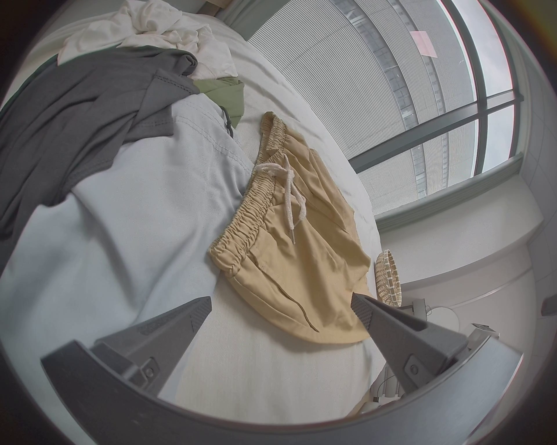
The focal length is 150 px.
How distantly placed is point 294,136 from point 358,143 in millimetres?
1267

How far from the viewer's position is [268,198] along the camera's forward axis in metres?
0.17

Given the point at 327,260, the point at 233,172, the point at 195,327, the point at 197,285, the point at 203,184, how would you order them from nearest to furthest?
the point at 195,327 < the point at 197,285 < the point at 203,184 < the point at 233,172 < the point at 327,260

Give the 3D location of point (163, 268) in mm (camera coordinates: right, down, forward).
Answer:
(-73, 29, 80)

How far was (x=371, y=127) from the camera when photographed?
1.00 m

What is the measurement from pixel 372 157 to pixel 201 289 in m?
1.56

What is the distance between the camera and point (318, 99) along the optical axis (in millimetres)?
879

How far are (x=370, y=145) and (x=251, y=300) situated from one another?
1.58m

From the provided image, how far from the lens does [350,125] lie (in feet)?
3.38

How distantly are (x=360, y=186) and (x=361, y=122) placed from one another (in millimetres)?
541

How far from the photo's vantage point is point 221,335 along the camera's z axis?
0.10 metres

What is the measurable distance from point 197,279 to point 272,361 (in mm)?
124

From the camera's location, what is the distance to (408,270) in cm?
144.3

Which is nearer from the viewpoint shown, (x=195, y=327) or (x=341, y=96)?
(x=195, y=327)

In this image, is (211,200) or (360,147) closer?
(211,200)

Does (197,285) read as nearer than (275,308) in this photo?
Yes

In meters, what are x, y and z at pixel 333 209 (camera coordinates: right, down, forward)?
(0.103, -0.026, 0.267)

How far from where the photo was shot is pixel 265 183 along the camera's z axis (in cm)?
17.6

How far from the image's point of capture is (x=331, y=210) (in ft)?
0.88

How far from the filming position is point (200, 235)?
0.381ft

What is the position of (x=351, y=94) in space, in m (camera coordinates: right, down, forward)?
(0.543, -0.948, 0.813)

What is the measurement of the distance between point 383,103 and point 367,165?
56.7 cm

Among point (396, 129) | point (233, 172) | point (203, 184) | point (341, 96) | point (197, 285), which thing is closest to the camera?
point (197, 285)
